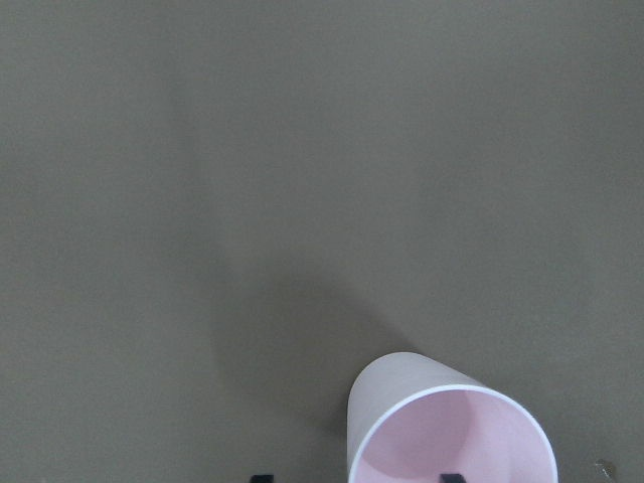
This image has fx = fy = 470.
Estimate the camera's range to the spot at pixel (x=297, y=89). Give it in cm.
23.7 cm.
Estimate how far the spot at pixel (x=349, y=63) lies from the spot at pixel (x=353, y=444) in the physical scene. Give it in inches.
7.0 in.
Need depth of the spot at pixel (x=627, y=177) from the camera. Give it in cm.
25.2 cm.
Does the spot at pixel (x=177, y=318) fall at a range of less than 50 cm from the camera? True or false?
True.
